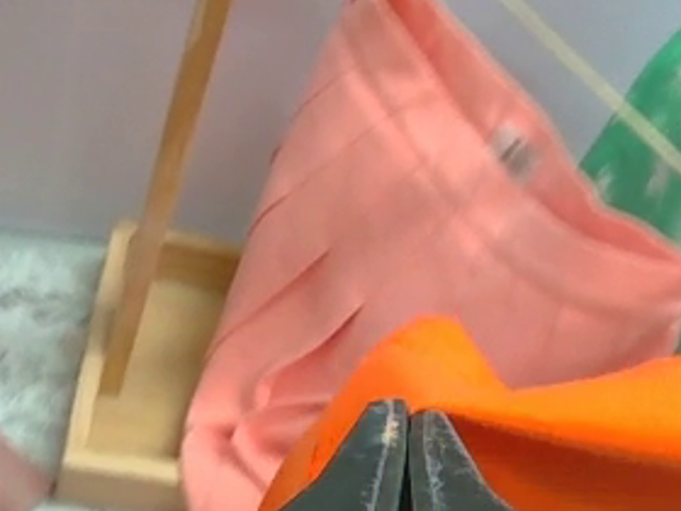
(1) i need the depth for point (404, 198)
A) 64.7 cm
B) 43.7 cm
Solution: A
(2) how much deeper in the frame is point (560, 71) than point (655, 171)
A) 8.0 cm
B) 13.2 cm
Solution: B
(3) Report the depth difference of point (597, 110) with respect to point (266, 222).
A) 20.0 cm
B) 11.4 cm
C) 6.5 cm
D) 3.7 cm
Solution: B
